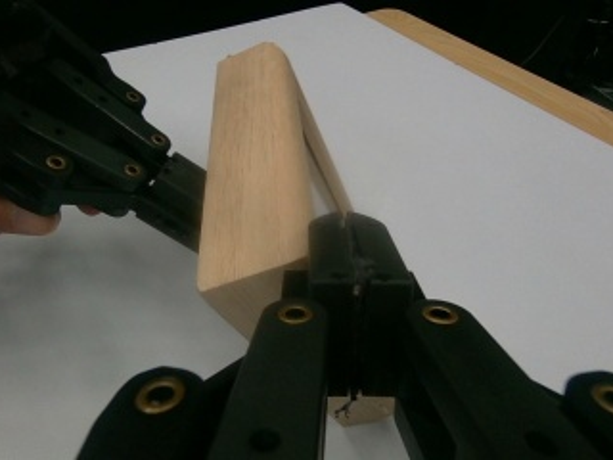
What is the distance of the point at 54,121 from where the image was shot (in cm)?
13.1

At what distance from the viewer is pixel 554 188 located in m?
0.302

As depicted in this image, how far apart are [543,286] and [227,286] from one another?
0.216 metres

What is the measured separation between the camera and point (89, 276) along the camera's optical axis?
0.235 meters

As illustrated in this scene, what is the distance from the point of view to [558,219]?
27.9cm

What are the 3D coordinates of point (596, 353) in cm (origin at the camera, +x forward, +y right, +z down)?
(21.3, 14.8, 6.3)

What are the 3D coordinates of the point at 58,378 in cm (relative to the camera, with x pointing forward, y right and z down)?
(19.5, -11.8, 7.0)

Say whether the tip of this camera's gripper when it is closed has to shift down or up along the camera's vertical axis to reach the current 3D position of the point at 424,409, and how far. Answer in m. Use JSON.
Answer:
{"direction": "down", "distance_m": 0.022}

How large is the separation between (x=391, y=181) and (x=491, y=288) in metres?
0.103

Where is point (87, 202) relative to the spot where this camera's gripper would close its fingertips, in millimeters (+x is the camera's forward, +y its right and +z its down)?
(22, -79, -16)

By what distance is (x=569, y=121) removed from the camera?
403mm

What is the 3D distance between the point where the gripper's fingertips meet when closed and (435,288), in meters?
0.144

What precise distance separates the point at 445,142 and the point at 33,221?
11.47 inches

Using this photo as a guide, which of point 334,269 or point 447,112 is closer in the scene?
point 334,269

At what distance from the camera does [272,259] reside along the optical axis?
0.090m

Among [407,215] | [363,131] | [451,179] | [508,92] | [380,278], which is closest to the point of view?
[380,278]

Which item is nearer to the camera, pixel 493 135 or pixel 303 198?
pixel 303 198

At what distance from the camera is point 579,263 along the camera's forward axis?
25.4cm

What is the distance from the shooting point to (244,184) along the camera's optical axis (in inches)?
4.29

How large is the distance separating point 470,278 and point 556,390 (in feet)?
0.229

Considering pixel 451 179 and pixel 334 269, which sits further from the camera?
pixel 451 179

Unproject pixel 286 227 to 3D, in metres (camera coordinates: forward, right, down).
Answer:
(0.094, -0.005, -0.001)

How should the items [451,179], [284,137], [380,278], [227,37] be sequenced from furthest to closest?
[227,37]
[451,179]
[284,137]
[380,278]

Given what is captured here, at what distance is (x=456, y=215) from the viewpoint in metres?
0.279

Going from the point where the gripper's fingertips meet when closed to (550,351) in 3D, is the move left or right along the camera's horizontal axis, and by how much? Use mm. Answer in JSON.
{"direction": "right", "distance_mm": 117}

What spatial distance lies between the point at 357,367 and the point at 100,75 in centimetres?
14.6

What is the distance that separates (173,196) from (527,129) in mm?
321
